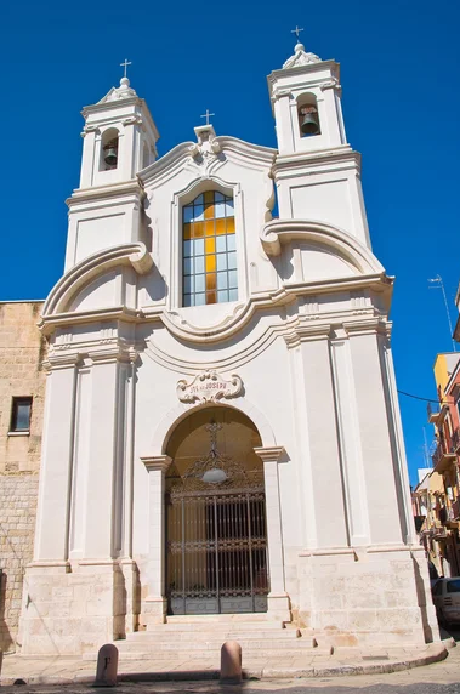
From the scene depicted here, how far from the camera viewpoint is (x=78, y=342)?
568 inches

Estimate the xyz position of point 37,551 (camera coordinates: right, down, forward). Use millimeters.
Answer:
(-3966, 4203, 12792)

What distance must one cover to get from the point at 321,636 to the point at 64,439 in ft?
21.6

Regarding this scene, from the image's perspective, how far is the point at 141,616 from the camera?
12.2 meters

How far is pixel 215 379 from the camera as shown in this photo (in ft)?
45.2

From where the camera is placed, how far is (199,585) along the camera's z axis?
1285 cm

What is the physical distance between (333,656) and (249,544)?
10.8 feet

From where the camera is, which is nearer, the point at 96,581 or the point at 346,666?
the point at 346,666

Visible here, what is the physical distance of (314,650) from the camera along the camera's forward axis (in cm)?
1026

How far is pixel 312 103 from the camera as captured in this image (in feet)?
54.9

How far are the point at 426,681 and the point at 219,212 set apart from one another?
1163 centimetres

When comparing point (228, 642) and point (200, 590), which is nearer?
point (228, 642)

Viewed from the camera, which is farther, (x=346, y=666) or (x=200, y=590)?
(x=200, y=590)

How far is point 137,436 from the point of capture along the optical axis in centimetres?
1369

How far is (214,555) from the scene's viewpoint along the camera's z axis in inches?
511

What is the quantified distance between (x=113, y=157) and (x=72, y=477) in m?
9.05

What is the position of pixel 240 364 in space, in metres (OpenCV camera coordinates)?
(0.24, 0.39, 13.83)

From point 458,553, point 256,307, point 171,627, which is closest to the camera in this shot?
point 171,627

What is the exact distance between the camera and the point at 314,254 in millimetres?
14198

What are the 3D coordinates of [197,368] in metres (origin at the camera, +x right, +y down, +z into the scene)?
(-0.74, 0.48, 13.99)

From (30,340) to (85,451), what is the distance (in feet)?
12.2

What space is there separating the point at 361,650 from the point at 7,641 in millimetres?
7445

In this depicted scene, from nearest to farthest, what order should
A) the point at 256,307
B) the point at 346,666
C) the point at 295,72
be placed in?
the point at 346,666
the point at 256,307
the point at 295,72
